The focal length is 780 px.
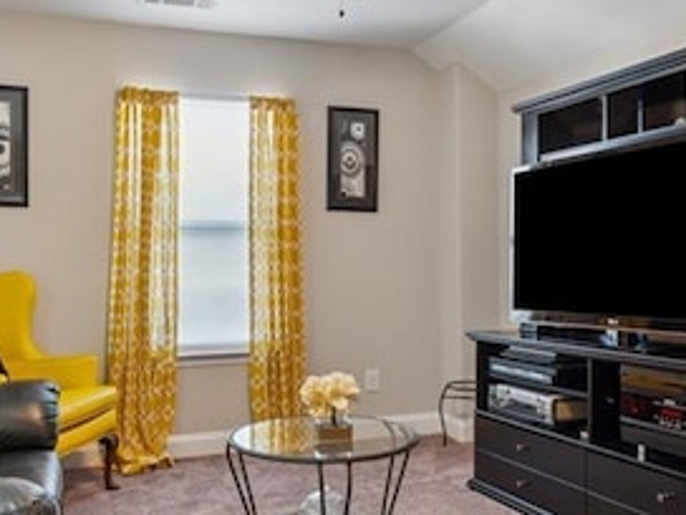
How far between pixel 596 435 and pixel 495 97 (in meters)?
2.57

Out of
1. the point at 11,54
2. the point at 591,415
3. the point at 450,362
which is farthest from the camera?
the point at 450,362

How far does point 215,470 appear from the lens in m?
4.07

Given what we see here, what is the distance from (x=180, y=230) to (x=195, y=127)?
2.04 feet

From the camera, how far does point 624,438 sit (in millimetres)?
2910

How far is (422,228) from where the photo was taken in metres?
5.00

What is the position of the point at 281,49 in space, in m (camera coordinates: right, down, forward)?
(-0.38, -1.24, 4.70)

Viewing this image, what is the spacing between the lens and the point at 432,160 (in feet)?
16.6

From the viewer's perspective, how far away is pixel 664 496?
266 cm

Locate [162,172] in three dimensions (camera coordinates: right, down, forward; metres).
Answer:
(-1.01, -0.47, 4.32)

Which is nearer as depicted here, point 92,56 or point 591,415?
point 591,415

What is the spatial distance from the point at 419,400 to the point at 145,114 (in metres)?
2.41

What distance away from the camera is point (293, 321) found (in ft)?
14.9

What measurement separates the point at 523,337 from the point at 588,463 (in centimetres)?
75

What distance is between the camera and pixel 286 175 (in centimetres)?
454

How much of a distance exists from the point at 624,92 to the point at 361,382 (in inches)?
90.1

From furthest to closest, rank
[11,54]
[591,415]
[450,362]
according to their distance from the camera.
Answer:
[450,362]
[11,54]
[591,415]

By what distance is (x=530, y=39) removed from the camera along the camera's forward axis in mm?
4261

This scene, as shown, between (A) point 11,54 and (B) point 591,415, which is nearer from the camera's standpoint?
(B) point 591,415

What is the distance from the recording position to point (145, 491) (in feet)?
12.1

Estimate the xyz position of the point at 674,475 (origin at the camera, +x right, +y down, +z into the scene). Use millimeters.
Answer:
(1115, 739, 2639)

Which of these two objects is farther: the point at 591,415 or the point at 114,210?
the point at 114,210

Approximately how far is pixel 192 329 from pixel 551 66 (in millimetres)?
2516
